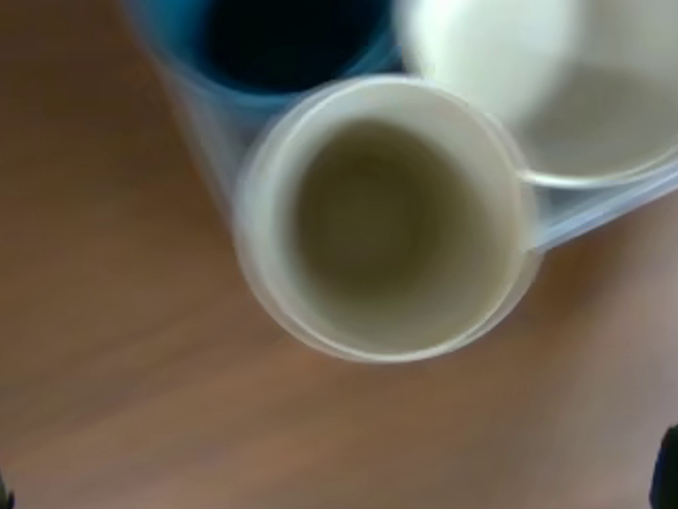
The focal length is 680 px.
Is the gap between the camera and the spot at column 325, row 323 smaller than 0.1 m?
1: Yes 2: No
2
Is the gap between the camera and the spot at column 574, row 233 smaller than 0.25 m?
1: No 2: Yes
1
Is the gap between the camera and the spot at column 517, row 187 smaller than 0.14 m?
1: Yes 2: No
2
